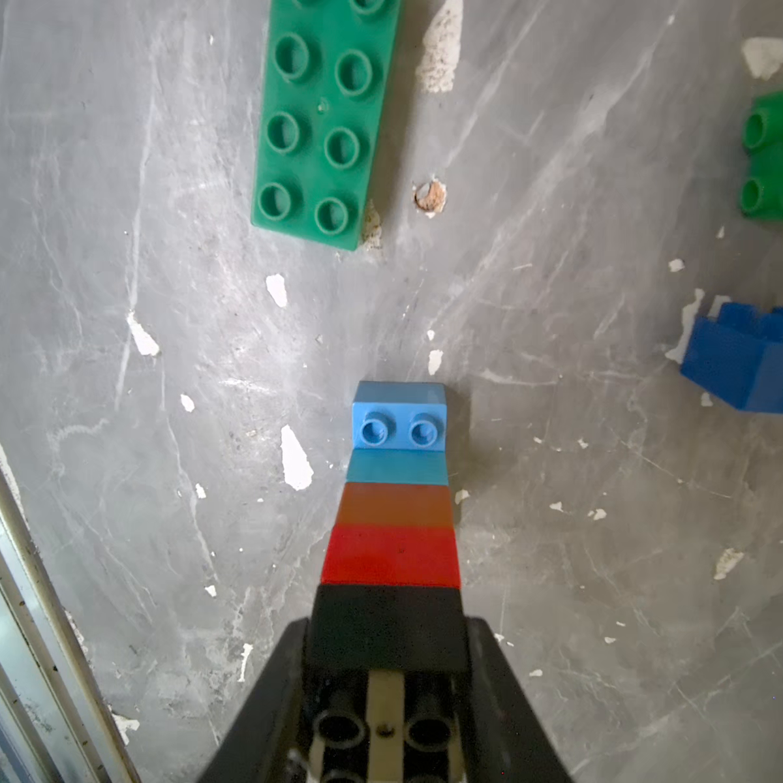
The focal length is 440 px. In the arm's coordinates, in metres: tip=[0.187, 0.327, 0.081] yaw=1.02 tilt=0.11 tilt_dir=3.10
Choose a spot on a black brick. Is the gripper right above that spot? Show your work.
Black brick: at (387, 603)
Where the gripper would land: (381, 645)
Offset right in the picture ~ 0.001 m
Offset up in the picture ~ 0.011 m
Picture right, in the arm's axes = (cos(yaw), sin(yaw)) = (cos(1.02), sin(1.02)) = (0.523, 0.852)
Picture up, in the arm's axes = (-sin(yaw), cos(yaw)) = (-0.852, 0.523)
Move = offset right * picture right + offset up * picture up = 0.001 * (0.523, 0.852) + 0.011 * (-0.852, 0.523) = (-0.009, 0.007) m
New position = tip + move = (0.187, 0.327) + (-0.009, 0.007) = (0.178, 0.334) m
Distance to move = sqrt((-0.009)**2 + 0.007**2) = 0.011 m
Lined up (within 0.02 m)? 0.011 < 0.02, so yes
